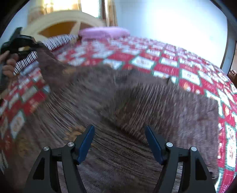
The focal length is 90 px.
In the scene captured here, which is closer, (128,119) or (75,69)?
(128,119)

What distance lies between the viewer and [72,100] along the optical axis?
177mm

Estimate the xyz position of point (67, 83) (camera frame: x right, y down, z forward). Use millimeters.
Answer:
(-149, -53, 222)

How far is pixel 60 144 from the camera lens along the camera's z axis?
0.363 ft

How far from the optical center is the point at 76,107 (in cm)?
16.3

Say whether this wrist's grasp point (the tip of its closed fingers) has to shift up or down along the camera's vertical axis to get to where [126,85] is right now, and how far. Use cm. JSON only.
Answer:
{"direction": "up", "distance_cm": 7.4}

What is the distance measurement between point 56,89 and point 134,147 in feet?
0.774

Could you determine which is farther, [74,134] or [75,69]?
[75,69]

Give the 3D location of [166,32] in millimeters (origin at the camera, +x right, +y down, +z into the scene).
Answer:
(830, -1232, 1109)

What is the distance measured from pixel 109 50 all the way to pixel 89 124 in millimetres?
418

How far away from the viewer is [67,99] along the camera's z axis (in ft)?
0.586

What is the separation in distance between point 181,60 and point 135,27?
151.2cm

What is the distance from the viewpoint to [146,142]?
11.7 cm

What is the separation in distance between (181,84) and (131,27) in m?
1.779

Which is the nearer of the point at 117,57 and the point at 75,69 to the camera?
the point at 75,69

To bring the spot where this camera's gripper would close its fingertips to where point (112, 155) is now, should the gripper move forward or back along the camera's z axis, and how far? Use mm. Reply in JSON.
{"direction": "back", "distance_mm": 22}

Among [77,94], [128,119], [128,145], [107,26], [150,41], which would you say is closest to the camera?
[128,145]

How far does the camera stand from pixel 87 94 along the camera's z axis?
0.620 feet

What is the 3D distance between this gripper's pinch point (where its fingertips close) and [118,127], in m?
0.009

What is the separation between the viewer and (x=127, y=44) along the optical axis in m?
0.552

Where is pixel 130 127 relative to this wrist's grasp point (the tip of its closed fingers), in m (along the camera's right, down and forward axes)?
(0.016, 0.004, 0.006)

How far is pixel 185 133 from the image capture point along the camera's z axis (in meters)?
0.113

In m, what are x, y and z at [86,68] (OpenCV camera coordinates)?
(-0.110, -0.109, 0.270)

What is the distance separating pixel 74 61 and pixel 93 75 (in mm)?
229

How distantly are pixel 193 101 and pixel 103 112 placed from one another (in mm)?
196

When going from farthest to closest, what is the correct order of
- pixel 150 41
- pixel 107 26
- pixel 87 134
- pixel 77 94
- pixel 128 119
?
pixel 107 26, pixel 150 41, pixel 77 94, pixel 128 119, pixel 87 134

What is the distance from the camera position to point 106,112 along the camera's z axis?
0.514 feet
